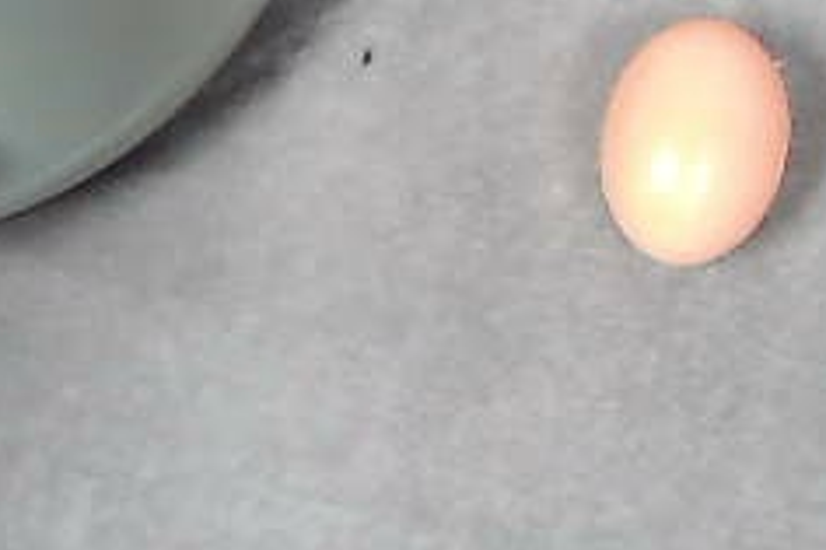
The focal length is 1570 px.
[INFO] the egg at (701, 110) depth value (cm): 36
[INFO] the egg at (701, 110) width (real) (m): 0.04
